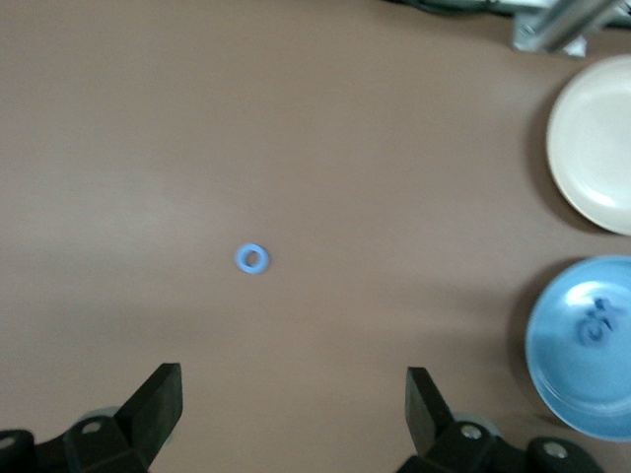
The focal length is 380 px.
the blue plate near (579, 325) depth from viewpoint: 42.6cm
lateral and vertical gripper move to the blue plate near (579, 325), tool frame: right: 30.3cm, down: 5.6cm
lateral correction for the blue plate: right
